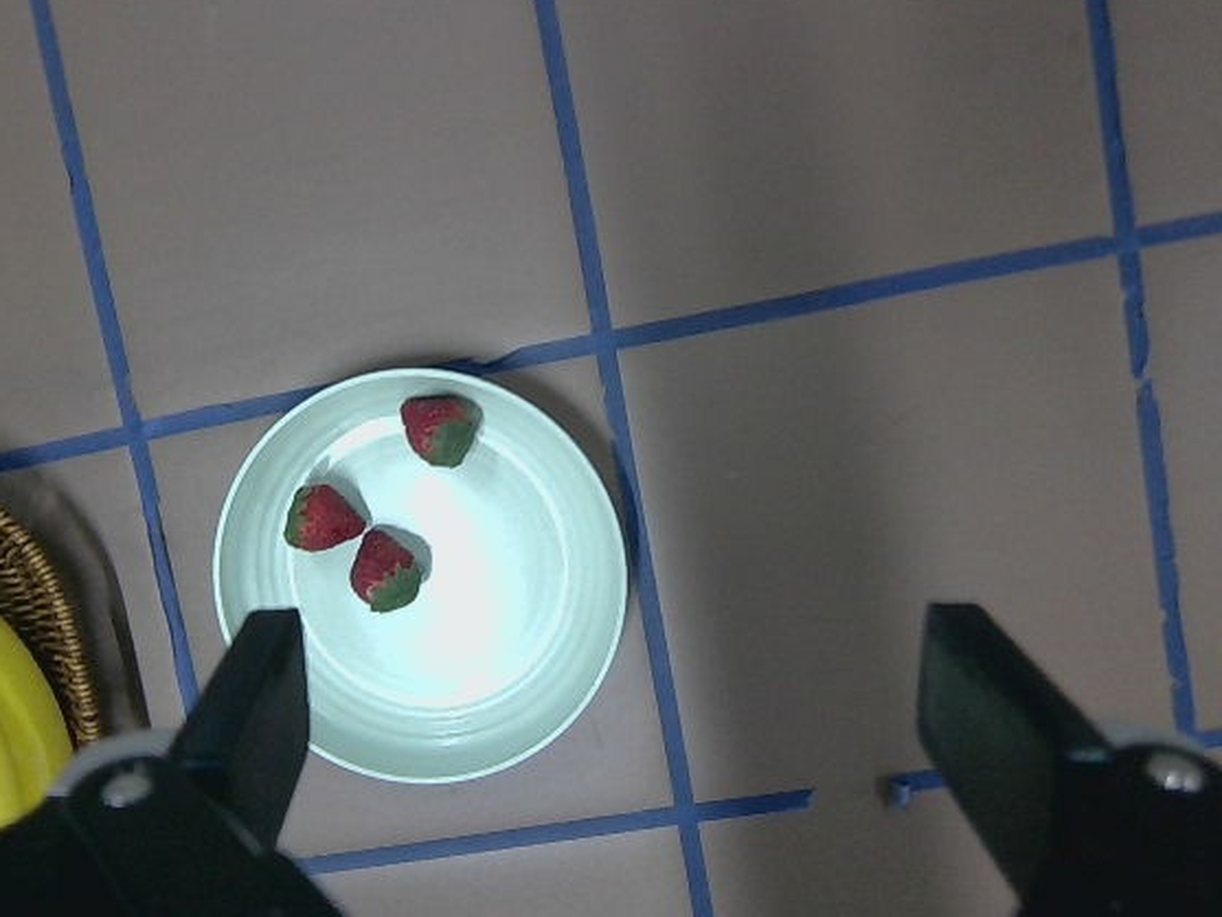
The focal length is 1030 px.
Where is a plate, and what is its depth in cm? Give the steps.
Position in the image: (448, 687)
Edges: (297, 409), (554, 737)
Apparent size = sqrt((554 - 297)^2 + (737 - 409)^2) = 417 px
Actual size: about 19.7 cm
Depth = focal length * actual size / apparent size = 1030 * 19.7 / 417 = 48.7 cm
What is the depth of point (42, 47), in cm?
49.1
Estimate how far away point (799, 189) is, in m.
0.468
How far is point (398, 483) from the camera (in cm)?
49.4
